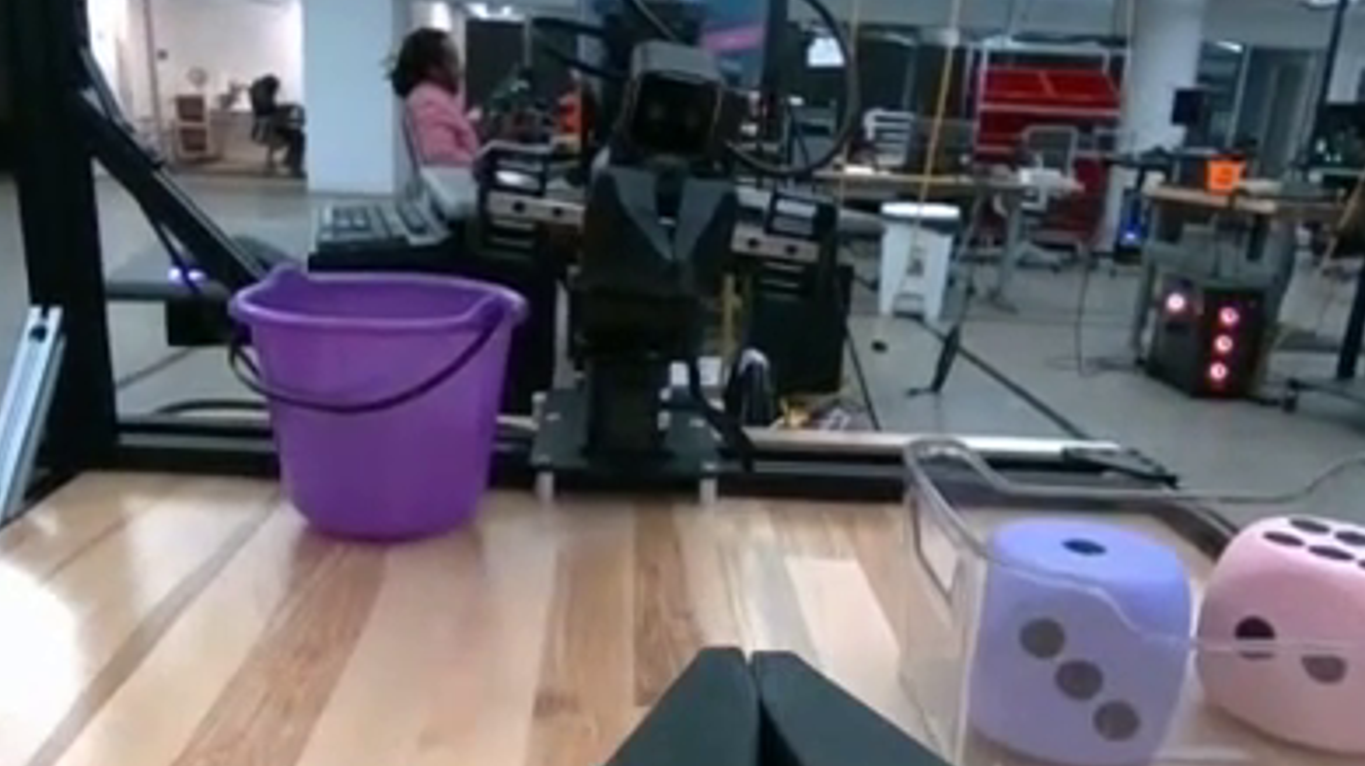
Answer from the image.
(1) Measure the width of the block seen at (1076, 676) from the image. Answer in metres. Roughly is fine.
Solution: 0.08 metres
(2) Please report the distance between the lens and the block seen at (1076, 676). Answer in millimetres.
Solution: Looks like 441 millimetres.
